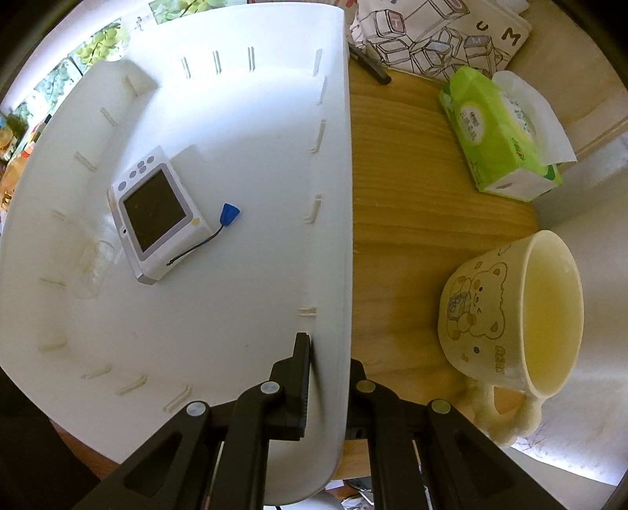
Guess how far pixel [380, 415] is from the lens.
6.4 centimetres
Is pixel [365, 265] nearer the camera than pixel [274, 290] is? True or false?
false
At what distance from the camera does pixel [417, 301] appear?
19.8 centimetres
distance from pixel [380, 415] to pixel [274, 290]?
10.8 centimetres
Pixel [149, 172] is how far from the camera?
14.7 centimetres
